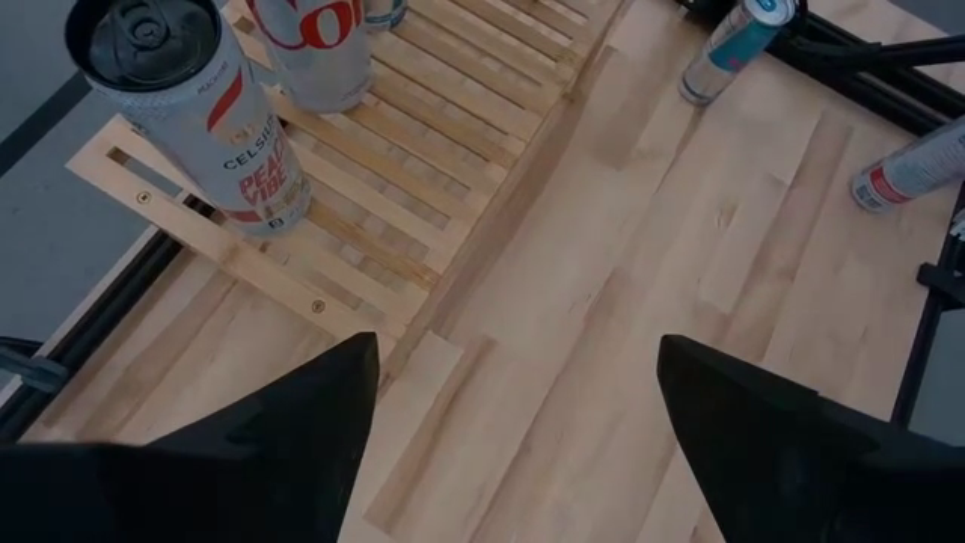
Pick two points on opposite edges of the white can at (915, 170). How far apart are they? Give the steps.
Real span ≈ 5.3 cm
Endpoints: (904, 148), (927, 192)
Apparent span = √((927 - 904)² + (192 - 148)²) = 50 px
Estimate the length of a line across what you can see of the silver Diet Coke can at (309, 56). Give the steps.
Real span ≈ 6.1 cm
Endpoints: (270, 56), (370, 56)
Apparent span = 370 - 270 = 100 px
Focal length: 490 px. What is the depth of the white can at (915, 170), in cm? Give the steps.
Depth = focal length · real span / apparent span = 490 · 5.3 / 50 = 51.9 cm
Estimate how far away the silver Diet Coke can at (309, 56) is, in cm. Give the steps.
Depth = focal length · real span / apparent span = 490 · 6.1 / 100 = 29.9 cm
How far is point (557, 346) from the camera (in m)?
0.499
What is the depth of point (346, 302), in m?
0.320
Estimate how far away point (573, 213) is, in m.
0.540
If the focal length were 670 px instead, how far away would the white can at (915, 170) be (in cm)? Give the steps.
Depth = focal length · real span / apparent span = 670 · 5.3 / 50 = 71.0 cm
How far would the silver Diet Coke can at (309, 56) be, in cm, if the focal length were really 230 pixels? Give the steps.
Depth = focal length · real span / apparent span = 230 · 6.1 / 100 = 14.0 cm
